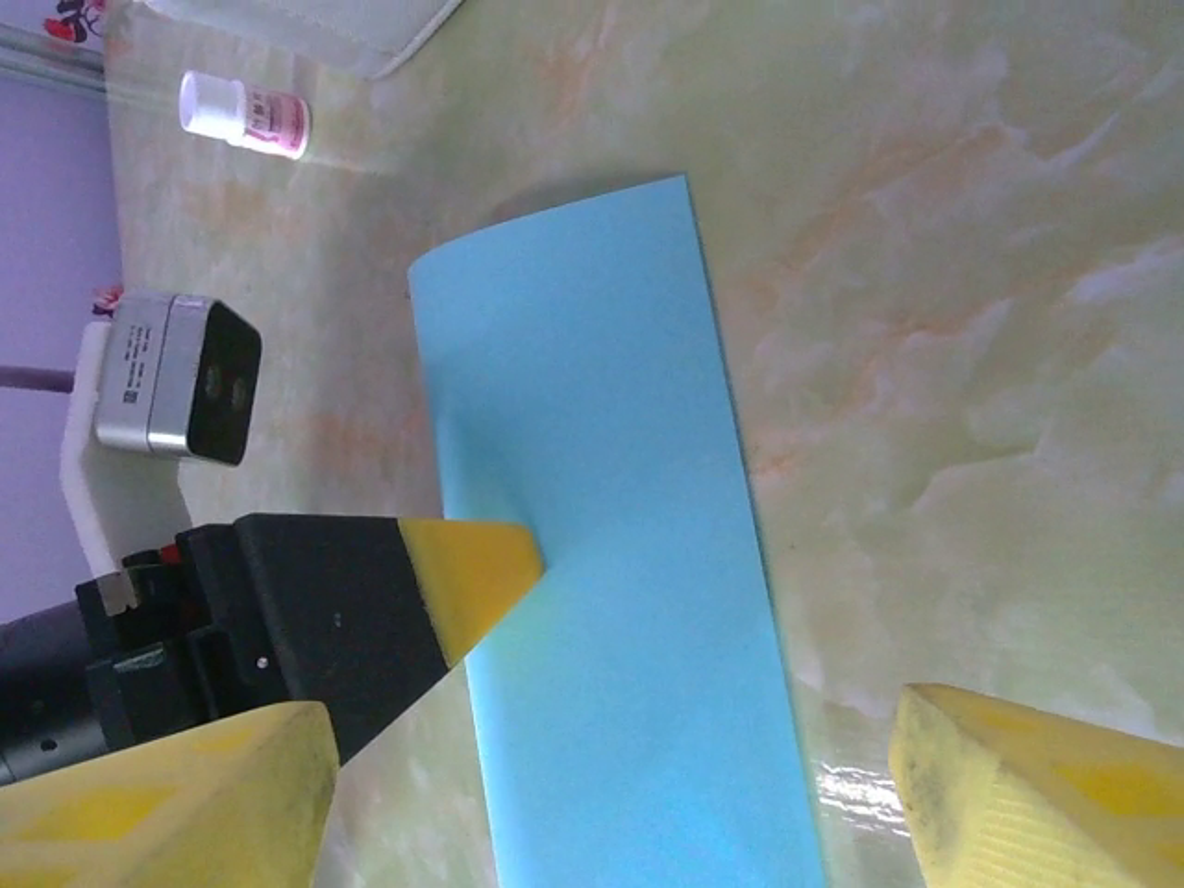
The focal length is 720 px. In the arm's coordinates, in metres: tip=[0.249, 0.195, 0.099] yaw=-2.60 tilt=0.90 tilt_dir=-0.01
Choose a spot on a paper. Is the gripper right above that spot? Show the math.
Paper: pixel (611, 465)
Going straight down, the gripper lands at: (910, 608)
Error right in the image ≈ -0.075 m
Error up in the image ≈ 0.031 m
Image right, in the arm's axes = (cos(yaw), sin(yaw)) = (cos(-2.60), sin(-2.60)) = (-0.857, -0.516)
Image up, in the arm's axes = (-sin(yaw), cos(yaw)) = (0.516, -0.857)
Move = error right × image right + error up × image up = -0.075 × (-0.857, -0.516) + 0.031 × (0.516, -0.857) = (0.080, 0.012) m
Goal = tip + move = (0.249, 0.195) + (0.080, 0.012) = (0.329, 0.207) m
Distance to move = √(0.080² + 0.012²) = 0.081 m
Lined up (within 0.02 m)? 0.081 ≥ 0.02, so no
